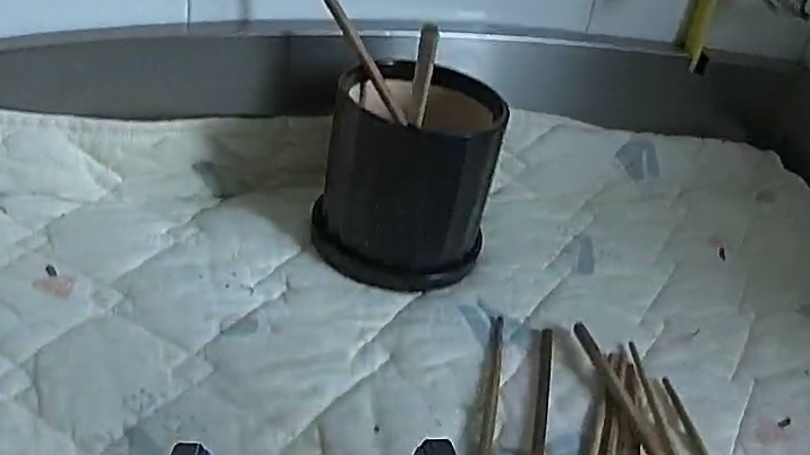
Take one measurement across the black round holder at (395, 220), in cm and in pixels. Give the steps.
Real span ≈ 9.8 cm
Edges: (327, 160), (487, 192)
Span in pixels = √((487 - 327)² + (192 - 160)²) = 163 px
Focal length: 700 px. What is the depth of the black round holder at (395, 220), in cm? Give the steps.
Distance = focal length · real span / span in pixels = 700 · 9.8 / 163 = 42.1 cm
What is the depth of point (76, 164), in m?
0.457
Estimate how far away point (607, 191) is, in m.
0.540
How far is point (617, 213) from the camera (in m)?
0.521
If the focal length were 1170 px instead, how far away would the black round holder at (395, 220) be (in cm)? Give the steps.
Distance = focal length · real span / span in pixels = 1170 · 9.8 / 163 = 70.3 cm
